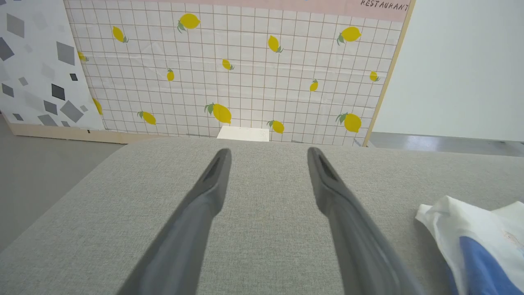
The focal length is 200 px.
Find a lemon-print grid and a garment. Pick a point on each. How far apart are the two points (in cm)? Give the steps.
Lemon-print grid: at (263, 91), depth ≈ 84.3 cm
Garment: at (477, 234), depth ≈ 16.5 cm
Difference in the image plane ≈ 34.3 cm
Depth difference = 84.3 - 16.5 = 67.8 cm
Distance = √(difference in the image plane² + depth difference²) = √(34.3² + 67.8²) = 76.0 cm
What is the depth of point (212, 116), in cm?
90.8
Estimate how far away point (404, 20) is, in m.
0.698
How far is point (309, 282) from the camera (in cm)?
18.0
